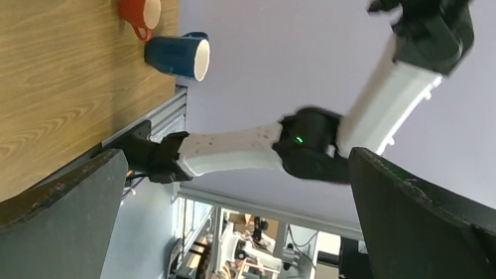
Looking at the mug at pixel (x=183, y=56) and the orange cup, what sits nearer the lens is the orange cup.
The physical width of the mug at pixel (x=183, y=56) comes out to eight centimetres.
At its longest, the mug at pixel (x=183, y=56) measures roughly thirteen centimetres.
